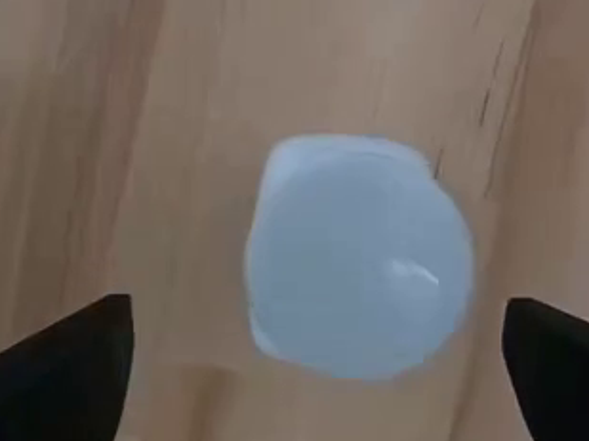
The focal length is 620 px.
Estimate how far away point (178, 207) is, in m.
0.190
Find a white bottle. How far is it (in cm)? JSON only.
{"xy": [361, 245], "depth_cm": 10.6}
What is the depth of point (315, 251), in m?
0.107
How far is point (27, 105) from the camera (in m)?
0.188
